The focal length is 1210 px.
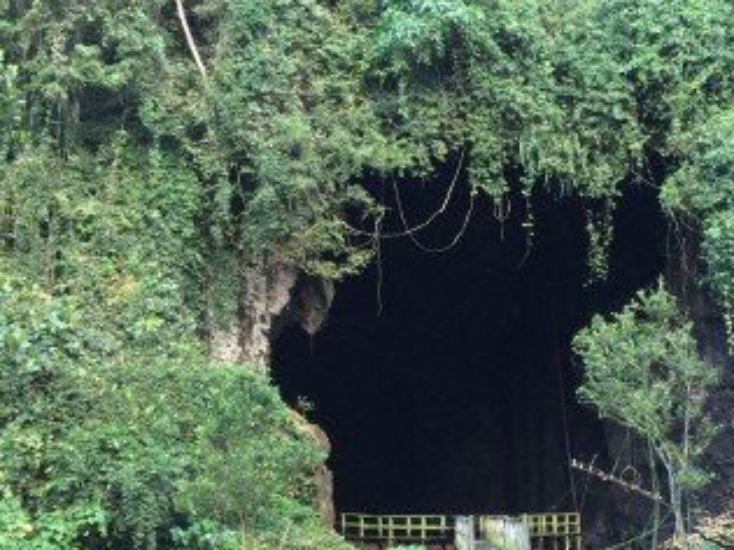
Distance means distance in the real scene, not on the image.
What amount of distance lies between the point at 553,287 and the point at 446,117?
35.4 ft

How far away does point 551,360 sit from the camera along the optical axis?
114 feet

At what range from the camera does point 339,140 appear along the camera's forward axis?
949 inches

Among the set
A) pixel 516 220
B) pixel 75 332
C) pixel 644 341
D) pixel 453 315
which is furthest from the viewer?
pixel 453 315

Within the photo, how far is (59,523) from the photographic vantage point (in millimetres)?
20724

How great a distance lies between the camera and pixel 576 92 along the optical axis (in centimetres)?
2473

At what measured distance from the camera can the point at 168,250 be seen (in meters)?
23.8

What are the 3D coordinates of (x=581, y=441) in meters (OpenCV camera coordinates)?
(5.96, 4.64, 33.03)

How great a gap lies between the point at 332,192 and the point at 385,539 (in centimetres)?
1188

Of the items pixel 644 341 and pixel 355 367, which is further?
pixel 355 367

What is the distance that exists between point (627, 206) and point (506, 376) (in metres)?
9.19

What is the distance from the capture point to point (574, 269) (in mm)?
32437

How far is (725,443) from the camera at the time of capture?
24765mm

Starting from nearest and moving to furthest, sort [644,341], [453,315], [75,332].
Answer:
[644,341] → [75,332] → [453,315]

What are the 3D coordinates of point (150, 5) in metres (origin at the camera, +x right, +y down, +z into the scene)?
(-4.12, -5.15, 24.11)

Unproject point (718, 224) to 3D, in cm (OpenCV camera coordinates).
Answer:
(711, -103, 2391)

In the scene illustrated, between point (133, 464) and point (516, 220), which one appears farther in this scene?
point (516, 220)

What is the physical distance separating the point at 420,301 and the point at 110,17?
15.4 m

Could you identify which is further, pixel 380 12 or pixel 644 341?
pixel 380 12

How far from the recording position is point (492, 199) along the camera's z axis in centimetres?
2757

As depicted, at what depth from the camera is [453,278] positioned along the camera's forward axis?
35.3 meters

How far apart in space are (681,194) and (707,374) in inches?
245

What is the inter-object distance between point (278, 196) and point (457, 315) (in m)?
13.7
